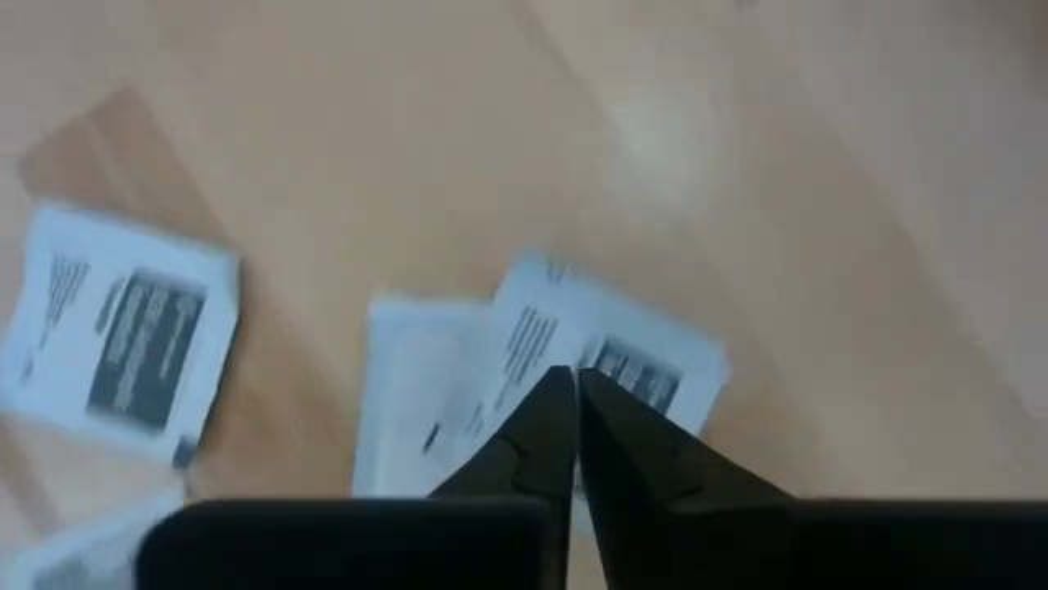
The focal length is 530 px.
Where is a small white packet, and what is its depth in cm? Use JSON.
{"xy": [118, 338], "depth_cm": 11.4}
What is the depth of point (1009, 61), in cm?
10.9
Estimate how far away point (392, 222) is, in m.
0.113
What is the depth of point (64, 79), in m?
0.117
